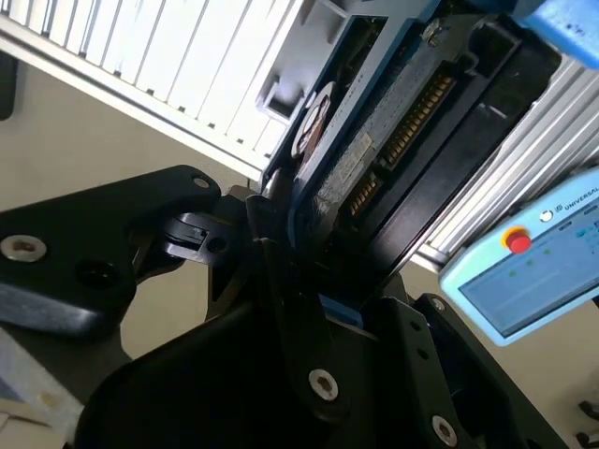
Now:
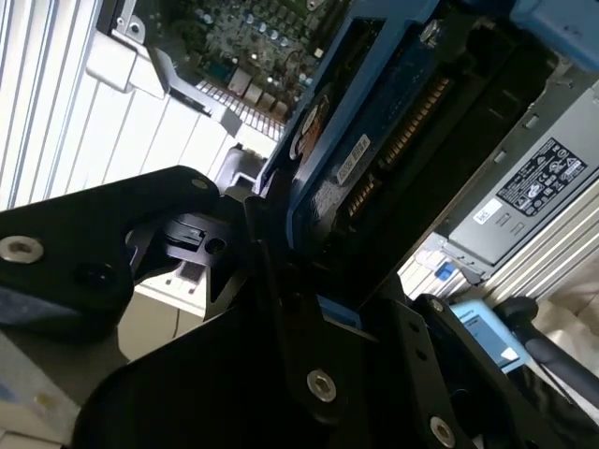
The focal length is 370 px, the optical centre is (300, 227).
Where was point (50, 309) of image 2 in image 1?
on the gripper
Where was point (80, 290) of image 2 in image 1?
on the gripper
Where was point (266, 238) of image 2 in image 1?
on the gripper
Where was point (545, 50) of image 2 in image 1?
on the gripper
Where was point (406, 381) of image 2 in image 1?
on the gripper
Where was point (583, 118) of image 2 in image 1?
out of view
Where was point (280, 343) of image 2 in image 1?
on the gripper
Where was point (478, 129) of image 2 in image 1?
moved
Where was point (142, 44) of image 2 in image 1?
out of view
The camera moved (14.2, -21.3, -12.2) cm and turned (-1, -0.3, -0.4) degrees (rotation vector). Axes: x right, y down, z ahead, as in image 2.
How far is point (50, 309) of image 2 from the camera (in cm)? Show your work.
In image 1: it moves with the camera, so can't triangulate
Depth by eye ≈ 5.7 cm
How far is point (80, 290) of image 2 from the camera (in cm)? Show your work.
In image 1: it moves with the camera, so can't triangulate
Depth by eye ≈ 6.0 cm
